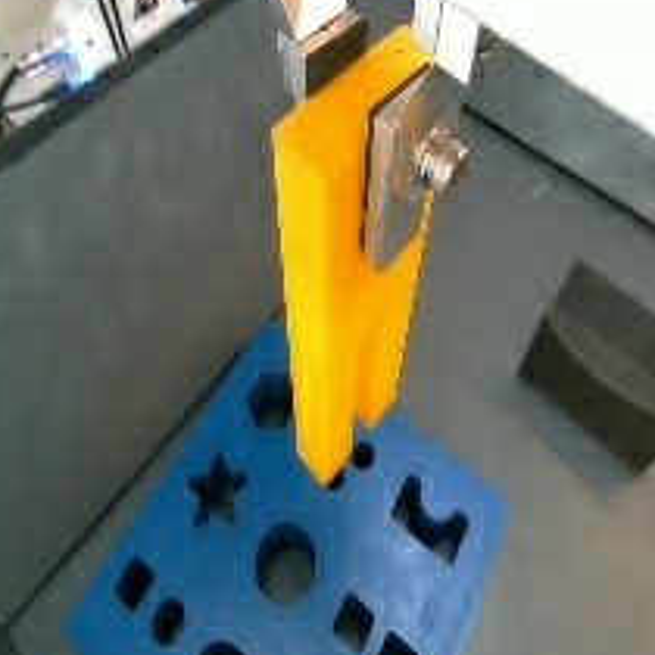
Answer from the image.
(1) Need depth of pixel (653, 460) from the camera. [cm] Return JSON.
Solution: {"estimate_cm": 40.3}
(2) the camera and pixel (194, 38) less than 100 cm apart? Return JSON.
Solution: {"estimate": true}
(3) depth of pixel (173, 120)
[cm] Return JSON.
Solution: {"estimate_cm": 42.7}
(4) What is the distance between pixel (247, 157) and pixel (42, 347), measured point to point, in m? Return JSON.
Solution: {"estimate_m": 0.218}
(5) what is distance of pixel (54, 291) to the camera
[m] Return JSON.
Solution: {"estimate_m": 0.379}
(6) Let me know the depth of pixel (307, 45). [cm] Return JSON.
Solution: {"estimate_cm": 12.7}
